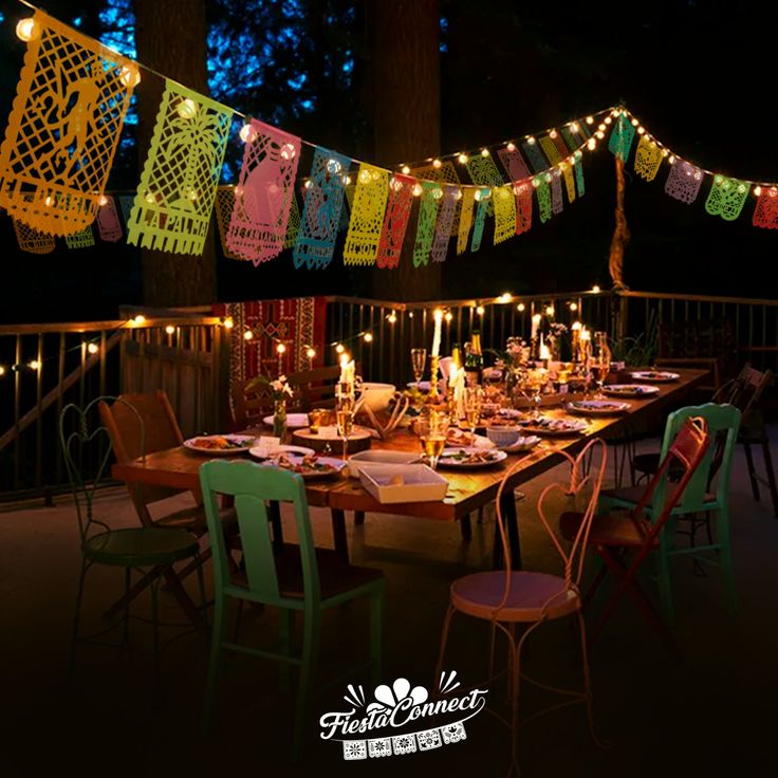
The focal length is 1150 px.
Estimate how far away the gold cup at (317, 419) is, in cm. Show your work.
Opposite edges: (316, 408), (316, 433)
True span ≈ 10.1 cm
Apparent span = 433 - 408 = 25 px
Depth = focal length · true span / apparent span = 1150 · 10.1 / 25 = 464.6 cm
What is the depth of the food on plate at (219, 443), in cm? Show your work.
Opposite edges: (187, 443), (251, 443)
True span ≈ 23.5 cm
Apparent span = 251 - 187 = 64 px
Depth = focal length · true span / apparent span = 1150 · 23.5 / 64 = 422.3 cm
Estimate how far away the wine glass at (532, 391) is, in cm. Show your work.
Opposite edges: (542, 367), (531, 412)
True span ≈ 22.9 cm
Apparent span = √((542 - 531)² + (412 - 367)²) = 46 px
Depth = focal length · true span / apparent span = 1150 · 22.9 / 46 = 572.5 cm
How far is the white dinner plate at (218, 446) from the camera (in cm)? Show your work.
Opposite edges: (182, 445), (253, 445)
True span ≈ 25.8 cm
Apparent span = 253 - 182 = 71 px
Depth = focal length · true span / apparent span = 1150 · 25.8 / 71 = 417.9 cm
